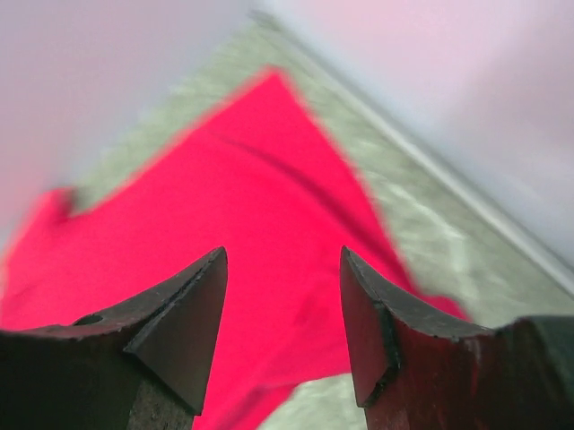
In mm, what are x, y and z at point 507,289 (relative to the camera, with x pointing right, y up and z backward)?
(207, -74, -339)

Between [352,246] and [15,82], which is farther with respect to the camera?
[15,82]

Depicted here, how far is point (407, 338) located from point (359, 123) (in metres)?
0.422

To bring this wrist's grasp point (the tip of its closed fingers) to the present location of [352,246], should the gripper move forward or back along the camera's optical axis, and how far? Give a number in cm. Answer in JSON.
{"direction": "forward", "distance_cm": 25.2}

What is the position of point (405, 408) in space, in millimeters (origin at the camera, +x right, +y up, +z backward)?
(21, -37, -67)

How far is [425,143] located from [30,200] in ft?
2.116

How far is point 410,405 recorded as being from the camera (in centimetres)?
6.4

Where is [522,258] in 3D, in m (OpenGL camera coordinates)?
(0.224, -0.044, -0.344)

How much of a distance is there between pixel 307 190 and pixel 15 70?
0.420 metres

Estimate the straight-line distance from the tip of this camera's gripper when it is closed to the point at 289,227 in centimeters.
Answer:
29.2

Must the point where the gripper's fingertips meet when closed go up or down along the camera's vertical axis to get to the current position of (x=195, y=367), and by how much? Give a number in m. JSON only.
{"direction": "down", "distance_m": 0.028}

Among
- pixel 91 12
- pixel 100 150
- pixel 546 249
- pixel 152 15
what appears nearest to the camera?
pixel 546 249

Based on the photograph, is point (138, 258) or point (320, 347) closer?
point (320, 347)

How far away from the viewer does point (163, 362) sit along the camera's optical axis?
0.262 feet

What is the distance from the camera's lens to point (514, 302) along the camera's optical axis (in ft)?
1.096

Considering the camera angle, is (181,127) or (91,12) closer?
(91,12)

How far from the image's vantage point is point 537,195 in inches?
12.83

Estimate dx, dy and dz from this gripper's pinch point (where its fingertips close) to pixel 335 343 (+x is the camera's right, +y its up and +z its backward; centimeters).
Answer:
(5.0, -12.1, -22.9)

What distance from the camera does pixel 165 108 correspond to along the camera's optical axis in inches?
23.42

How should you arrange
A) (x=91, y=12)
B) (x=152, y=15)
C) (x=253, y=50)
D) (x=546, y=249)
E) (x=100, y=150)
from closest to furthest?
(x=546, y=249) < (x=91, y=12) < (x=152, y=15) < (x=253, y=50) < (x=100, y=150)

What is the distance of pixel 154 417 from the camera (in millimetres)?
78

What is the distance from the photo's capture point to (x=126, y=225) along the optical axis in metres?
0.538

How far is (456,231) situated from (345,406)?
214 mm

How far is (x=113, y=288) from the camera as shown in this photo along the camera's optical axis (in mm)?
509

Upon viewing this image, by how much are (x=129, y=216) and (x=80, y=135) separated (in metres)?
0.169

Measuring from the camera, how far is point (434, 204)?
390 millimetres

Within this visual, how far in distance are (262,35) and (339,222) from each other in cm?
35.4
